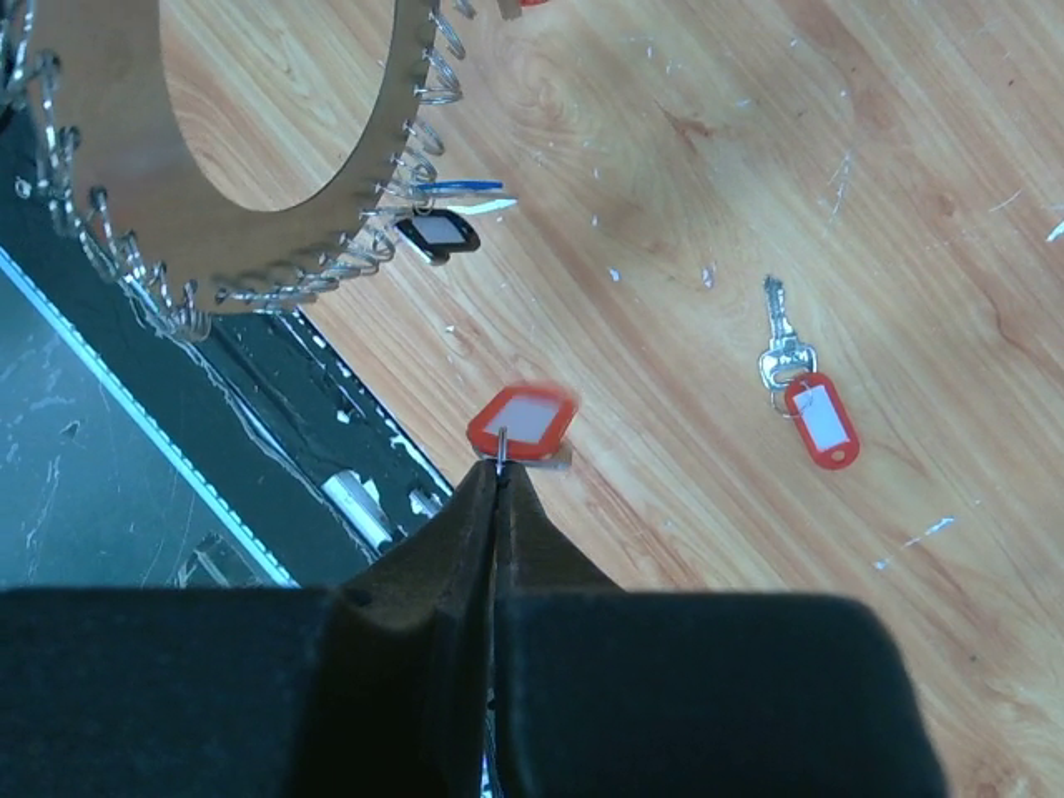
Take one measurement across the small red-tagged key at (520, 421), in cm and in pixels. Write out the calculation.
Physical size ≈ 2.4 cm
Opposite edges: (473, 417), (569, 427)
Apparent size = √((569 - 473)² + (427 - 417)²) = 97 px
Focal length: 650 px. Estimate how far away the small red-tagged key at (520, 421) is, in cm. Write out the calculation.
Depth = focal length × physical size / apparent size = 650 × 2.4 / 97 = 16.1 cm
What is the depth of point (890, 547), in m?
0.31
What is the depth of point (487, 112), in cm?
30.0
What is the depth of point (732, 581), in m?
0.33
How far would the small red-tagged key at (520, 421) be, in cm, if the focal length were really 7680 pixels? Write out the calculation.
Depth = focal length × physical size / apparent size = 7680 × 2.4 / 97 = 190.0 cm
